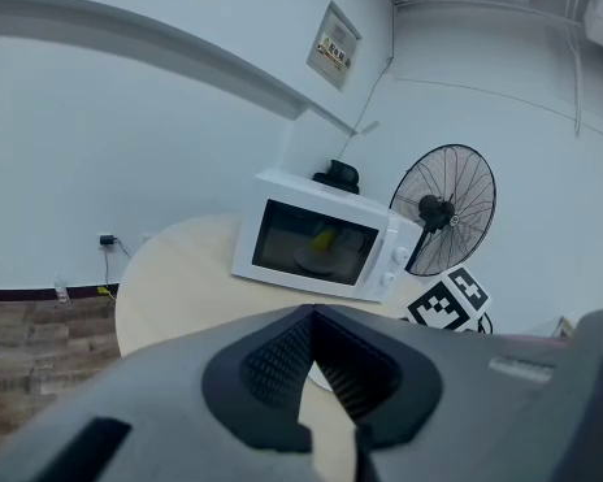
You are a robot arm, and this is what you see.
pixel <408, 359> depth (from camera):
2.4 in.
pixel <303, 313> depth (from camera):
4.1 in.
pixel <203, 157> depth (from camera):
40.8 in.
